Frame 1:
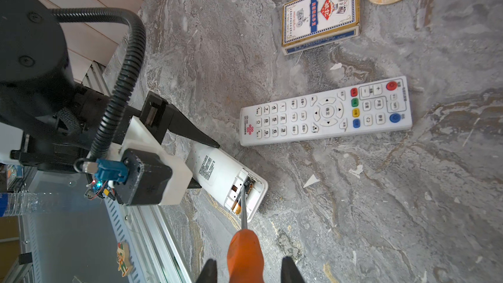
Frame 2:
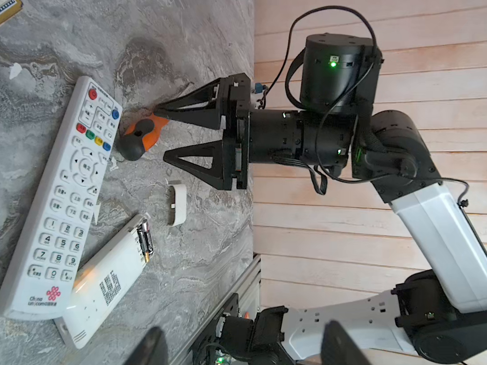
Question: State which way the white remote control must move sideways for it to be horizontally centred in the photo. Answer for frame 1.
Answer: Left

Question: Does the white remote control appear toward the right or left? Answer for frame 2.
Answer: Left

